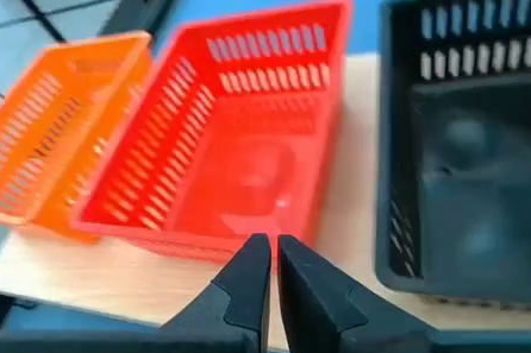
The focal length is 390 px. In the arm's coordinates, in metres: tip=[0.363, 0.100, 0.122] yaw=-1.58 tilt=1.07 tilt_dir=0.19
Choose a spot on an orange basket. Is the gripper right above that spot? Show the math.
Orange basket: pixel (12, 180)
Going straight down, the gripper lands at: (323, 344)
Gap right in the picture ≈ -0.207 m
Gap up in the picture ≈ 0.130 m
Picture right, in the arm's axes = (cos(yaw), sin(yaw)) = (cos(-1.58), sin(-1.58)) = (-0.009, -1.000)
Picture up, in the arm's axes = (-sin(yaw), cos(yaw)) = (1.000, -0.009)
Move = gap right × picture right + gap up × picture up = -0.207 × (-0.009, -1.000) + 0.130 × (1.000, -0.009) = (0.132, 0.206) m
Target = tip + move = (0.363, 0.100) + (0.132, 0.206) = (0.495, 0.306) m
Distance to move = √(0.132² + 0.206²) = 0.245 m
Lined up (within 0.02 m)? 0.245 ≥ 0.02, so no
